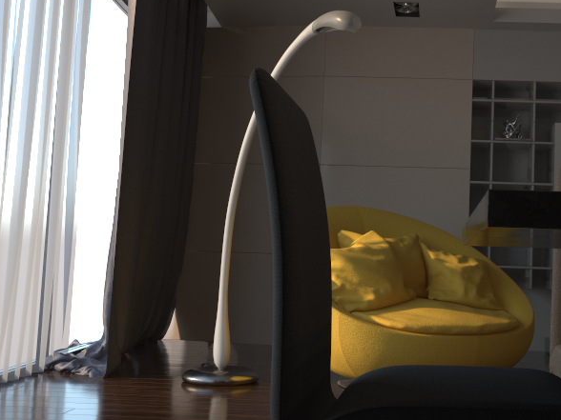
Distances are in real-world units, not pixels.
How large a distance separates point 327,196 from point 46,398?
2943mm

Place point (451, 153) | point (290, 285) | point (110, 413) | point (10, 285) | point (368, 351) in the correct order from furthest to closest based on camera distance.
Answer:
point (451, 153) → point (10, 285) → point (368, 351) → point (110, 413) → point (290, 285)

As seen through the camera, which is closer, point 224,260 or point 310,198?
point 310,198

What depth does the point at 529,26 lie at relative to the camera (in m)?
6.15

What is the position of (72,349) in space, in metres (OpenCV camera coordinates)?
(-1.29, 0.88, 5.64)

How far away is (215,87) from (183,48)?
809 millimetres

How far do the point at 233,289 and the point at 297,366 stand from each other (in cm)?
549

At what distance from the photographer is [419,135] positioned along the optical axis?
6375mm

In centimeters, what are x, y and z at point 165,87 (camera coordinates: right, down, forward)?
(-75, -82, 572)

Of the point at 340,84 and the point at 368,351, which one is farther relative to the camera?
the point at 340,84

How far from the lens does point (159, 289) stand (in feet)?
20.7

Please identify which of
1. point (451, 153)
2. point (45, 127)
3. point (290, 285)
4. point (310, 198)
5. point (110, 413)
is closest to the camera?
point (290, 285)

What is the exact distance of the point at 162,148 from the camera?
572 cm

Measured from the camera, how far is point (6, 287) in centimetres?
435

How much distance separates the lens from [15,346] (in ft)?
14.9

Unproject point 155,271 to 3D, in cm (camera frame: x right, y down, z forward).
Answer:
(-84, 42, 601)

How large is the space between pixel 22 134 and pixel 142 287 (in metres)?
1.59

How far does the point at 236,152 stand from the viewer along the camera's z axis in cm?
675

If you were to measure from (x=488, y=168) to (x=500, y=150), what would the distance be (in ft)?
0.61

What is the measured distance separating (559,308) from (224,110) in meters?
4.91

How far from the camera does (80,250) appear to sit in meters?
5.68

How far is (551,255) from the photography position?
6.18m

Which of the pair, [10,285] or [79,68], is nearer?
[10,285]
